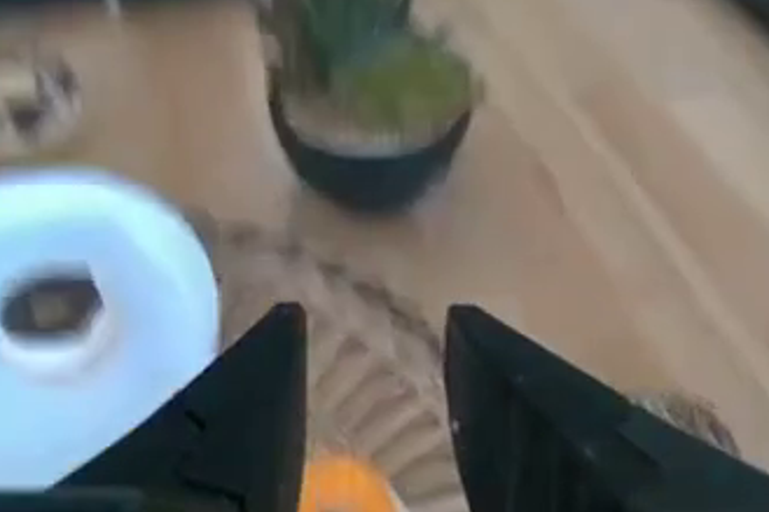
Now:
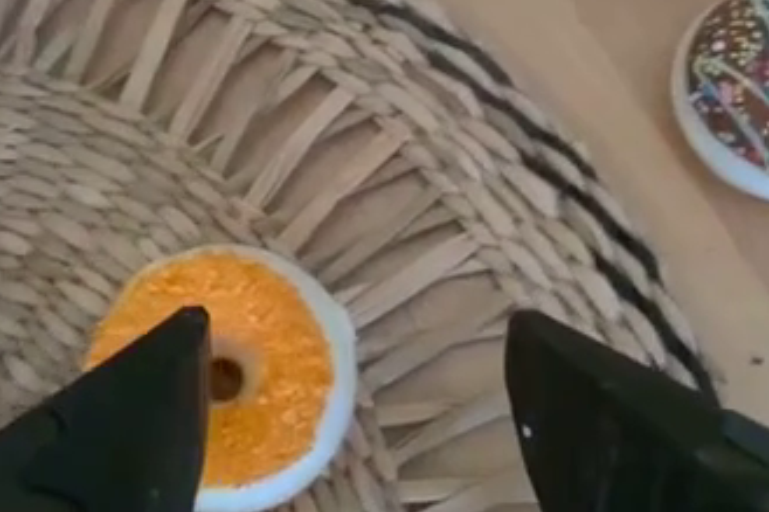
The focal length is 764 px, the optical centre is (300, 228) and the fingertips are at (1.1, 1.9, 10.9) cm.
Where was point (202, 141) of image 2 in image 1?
[342, 412]
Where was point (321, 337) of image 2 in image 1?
[392, 509]
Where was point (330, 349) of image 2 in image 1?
out of view
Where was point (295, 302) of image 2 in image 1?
[382, 493]
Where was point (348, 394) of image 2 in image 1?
out of view
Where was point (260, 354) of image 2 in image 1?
out of view
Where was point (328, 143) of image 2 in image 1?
[411, 428]
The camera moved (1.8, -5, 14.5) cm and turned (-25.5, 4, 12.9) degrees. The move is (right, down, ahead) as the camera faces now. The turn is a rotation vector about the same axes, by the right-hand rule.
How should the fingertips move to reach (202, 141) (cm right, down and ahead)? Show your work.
Same point in image 1: (342, 412)
Lens distortion: small
With the camera's turn undone = (342, 412) rotated by (25.5, -4, -12.9) degrees = (289, 61)
Parallax in x = 289 - 202 = 87 px
Pixels from centre = 289 - 300 = -11 px
Depth = (focal length × move right - pixels from centre × move ahead) / parallax = (764 × 1.8 - (-11) × 14.5) / 87 = (1375.2 - (-159.5)) / 87 = 1534.7 / 87 = 17.6 cm
Right of the camera = (x - centre x) × depth / focal length = (202 - 300) × 17.6 / 764 = -2.3 cm
Down from the camera = (y - centre y) × depth / focal length = (141 - 228) × 17.6 / 764 = -2.0 cm
Offset = (right, down, depth) - fingertips = (-2.3, -2.0, 17.6) - (1.1, 1.9, 10.9) = (-3.4, -3.9, 6.7) cm
Is that point where the fingertips would close? no
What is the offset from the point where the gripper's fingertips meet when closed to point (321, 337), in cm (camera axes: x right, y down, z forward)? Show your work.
Same point in image 1: (392, 509)
Lens distortion: small
With the camera's turn undone = (392, 509) rotated by (25.5, -4, -12.9) degrees = (354, 139)
Parallax in y = 139 - 337 = -198 px
Pixels from centre = 139 - 228 = -89 px
Depth = (focal length × move down - pixels from centre × move ahead) / parallax = (764 × (-5) - (-89) × 14.5) / (-198) = (-3820 - (-1290.5)) / (-198) = -2529.5 / (-198) = 12.8 cm
Right of the camera = (x - centre x) × depth / focal length = (321 - 300) × 12.8 / 764 = 0.4 cm
Down from the camera = (y - centre y) × depth / focal length = (337 - 228) × 12.8 / 764 = 1.8 cm
Offset = (right, down, depth) - fingertips = (0.4, 1.8, 12.8) - (1.1, 1.9, 10.9) = (-0.7, -0.1, 1.9) cm
Is that point where the fingertips would close? no
